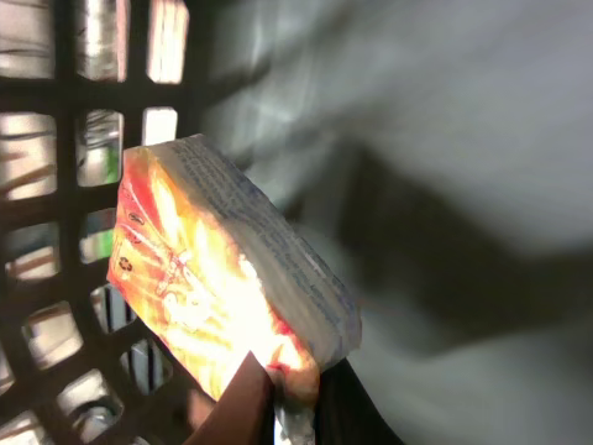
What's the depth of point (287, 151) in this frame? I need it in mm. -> I'd say 151 mm.
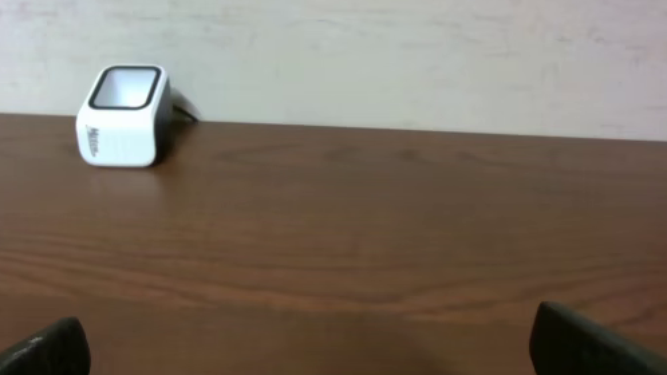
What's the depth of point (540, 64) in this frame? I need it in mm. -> I'd say 554 mm.
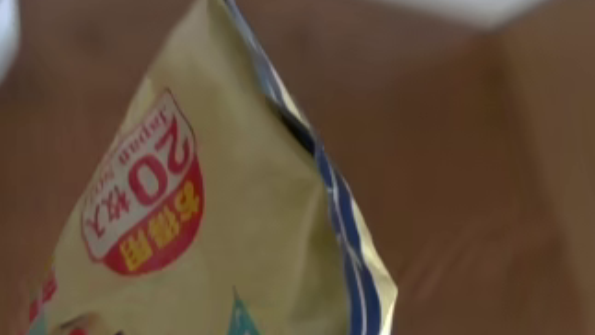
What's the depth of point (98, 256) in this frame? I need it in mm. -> I'd say 119 mm.
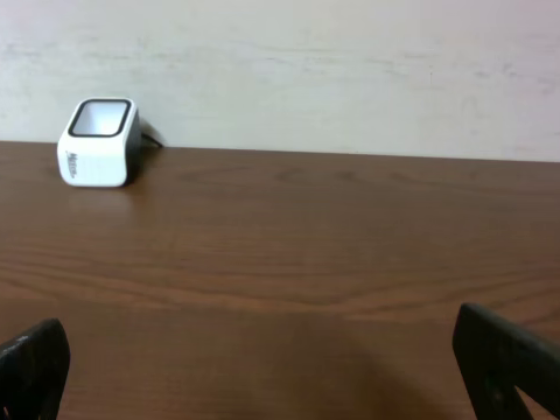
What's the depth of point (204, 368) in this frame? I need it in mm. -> I'd say 266 mm.
